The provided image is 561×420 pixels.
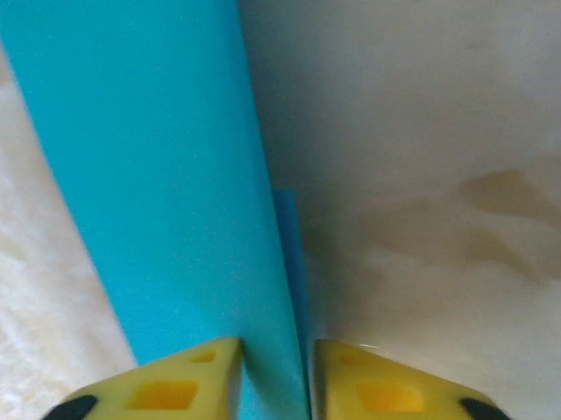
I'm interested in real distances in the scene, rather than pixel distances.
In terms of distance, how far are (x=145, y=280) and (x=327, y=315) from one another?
0.053m

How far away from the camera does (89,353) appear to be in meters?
0.171

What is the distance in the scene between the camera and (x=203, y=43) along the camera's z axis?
0.226 ft

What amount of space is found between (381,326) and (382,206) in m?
0.028

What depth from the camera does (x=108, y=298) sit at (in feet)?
0.421

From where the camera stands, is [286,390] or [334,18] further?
[286,390]

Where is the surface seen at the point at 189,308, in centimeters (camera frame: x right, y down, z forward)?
(-2.4, 2.6, 10.2)

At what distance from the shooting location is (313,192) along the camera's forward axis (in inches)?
3.05

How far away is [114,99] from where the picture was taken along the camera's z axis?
0.087 meters

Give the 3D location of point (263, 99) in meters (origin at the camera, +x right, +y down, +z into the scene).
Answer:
(-0.003, -0.021, 0.075)

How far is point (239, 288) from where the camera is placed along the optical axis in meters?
0.087

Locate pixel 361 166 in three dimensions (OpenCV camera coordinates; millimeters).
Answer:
(15, -8, 70)

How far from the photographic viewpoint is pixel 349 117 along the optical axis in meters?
0.068

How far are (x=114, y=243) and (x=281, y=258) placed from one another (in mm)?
58

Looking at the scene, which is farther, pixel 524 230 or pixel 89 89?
pixel 89 89

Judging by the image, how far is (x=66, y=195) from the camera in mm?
115

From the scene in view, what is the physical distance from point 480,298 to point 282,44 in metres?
0.057

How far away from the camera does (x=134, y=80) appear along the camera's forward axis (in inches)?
3.20

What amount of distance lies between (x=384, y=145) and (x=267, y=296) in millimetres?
39

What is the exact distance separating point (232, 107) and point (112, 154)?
41mm

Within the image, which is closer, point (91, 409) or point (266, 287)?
point (91, 409)
